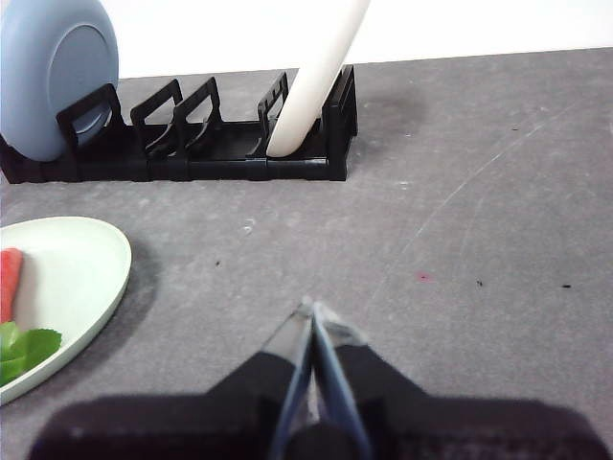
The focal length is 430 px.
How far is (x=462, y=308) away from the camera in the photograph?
27.6 centimetres

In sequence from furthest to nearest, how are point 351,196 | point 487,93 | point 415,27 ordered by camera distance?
point 415,27 → point 487,93 → point 351,196

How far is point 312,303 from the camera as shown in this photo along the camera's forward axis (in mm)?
295

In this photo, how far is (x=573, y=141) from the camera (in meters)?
0.426

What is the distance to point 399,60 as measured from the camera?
27.91 inches

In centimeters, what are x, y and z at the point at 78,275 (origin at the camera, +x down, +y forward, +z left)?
(3.8, 34.7, 18.9)

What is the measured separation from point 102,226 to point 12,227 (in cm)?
8.6

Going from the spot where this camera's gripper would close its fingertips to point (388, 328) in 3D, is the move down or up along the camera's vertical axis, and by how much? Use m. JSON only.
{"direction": "down", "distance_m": 0.036}

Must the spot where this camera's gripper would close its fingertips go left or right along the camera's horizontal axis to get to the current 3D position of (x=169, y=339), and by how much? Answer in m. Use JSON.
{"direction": "left", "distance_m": 0.095}

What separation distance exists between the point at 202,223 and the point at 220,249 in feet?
0.157

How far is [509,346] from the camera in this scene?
0.818 feet

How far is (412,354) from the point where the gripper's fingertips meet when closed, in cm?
14.0

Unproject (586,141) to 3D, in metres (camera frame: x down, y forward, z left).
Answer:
(-0.085, 0.422, -0.265)

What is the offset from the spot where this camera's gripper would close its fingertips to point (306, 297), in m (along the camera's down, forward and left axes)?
(0.022, 0.167, 0.005)

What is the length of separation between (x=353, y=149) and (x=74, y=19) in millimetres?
307

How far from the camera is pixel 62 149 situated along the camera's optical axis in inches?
18.53

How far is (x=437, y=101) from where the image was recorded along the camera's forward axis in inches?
21.80

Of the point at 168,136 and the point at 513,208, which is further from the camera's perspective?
the point at 168,136

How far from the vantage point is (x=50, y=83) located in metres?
0.420

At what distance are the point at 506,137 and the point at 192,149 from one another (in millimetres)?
335

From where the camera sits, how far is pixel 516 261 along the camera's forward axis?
0.304 m

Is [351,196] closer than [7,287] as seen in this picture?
No

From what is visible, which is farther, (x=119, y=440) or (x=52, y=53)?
(x=52, y=53)

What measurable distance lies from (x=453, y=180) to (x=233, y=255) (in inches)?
8.26

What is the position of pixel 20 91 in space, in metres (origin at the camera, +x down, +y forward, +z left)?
(-0.125, 0.395, 0.268)

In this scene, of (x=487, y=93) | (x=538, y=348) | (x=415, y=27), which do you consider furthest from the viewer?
(x=415, y=27)

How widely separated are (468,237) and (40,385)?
30.7 centimetres
